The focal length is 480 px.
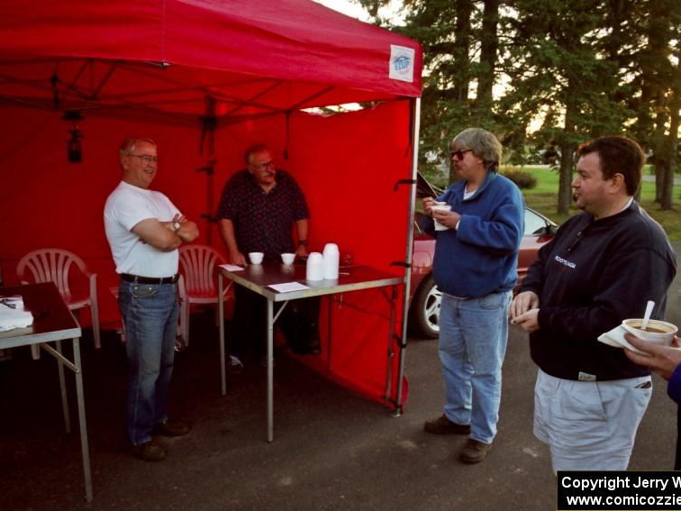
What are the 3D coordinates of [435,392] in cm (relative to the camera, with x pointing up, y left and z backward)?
(-106, -73, -367)

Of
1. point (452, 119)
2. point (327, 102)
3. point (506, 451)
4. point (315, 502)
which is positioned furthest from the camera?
point (452, 119)

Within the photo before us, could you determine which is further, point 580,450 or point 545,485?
point 545,485

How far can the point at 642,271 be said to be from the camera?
5.19 ft

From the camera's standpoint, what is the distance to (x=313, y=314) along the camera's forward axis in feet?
12.7

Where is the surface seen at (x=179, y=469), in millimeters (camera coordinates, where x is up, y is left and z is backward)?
(-1203, 907, -2678)

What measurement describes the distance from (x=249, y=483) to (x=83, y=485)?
2.85 feet

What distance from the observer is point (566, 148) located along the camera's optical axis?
1088cm

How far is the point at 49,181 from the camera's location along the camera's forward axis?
4355 mm

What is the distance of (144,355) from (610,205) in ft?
7.74

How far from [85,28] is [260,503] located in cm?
233

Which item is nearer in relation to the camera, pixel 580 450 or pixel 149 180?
pixel 580 450

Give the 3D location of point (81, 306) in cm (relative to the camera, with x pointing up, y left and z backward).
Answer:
(-46, 230, -422)

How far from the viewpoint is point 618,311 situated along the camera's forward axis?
157cm

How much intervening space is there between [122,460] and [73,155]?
8.65ft

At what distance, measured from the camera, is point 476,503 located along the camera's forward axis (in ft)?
8.00

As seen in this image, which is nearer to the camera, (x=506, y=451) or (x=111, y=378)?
(x=506, y=451)

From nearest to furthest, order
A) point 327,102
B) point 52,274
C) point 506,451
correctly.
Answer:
1. point 506,451
2. point 327,102
3. point 52,274

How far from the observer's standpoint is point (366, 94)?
11.0ft

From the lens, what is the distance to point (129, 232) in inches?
99.3

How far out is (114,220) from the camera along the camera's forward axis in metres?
2.50

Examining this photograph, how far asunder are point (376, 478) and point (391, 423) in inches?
24.2

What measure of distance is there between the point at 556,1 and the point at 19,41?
978cm
